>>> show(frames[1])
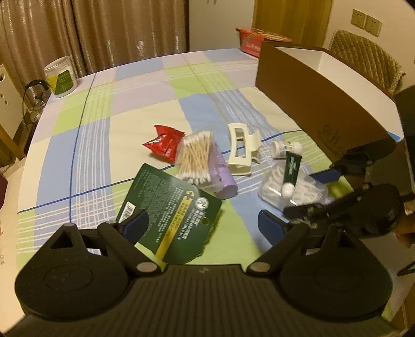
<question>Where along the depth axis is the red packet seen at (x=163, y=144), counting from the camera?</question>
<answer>10.7 inches</answer>
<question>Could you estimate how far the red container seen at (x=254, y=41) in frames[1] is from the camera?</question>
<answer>20.3 inches</answer>
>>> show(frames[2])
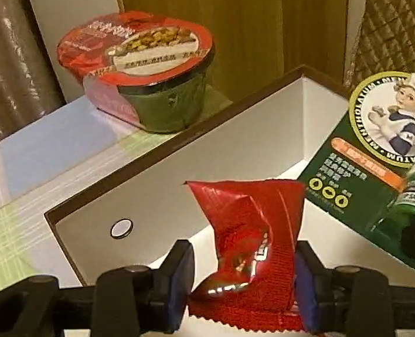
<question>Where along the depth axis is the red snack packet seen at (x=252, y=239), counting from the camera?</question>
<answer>5.7 inches</answer>
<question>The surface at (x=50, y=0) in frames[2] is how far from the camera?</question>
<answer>37.6 inches</answer>
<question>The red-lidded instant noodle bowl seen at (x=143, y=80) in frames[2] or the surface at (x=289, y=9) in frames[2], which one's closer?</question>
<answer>the red-lidded instant noodle bowl seen at (x=143, y=80) in frames[2]</answer>
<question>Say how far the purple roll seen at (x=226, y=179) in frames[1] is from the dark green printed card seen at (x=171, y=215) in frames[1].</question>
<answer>3.0 inches</answer>
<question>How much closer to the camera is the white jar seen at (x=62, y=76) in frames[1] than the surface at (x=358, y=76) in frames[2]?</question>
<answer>17.7 inches</answer>
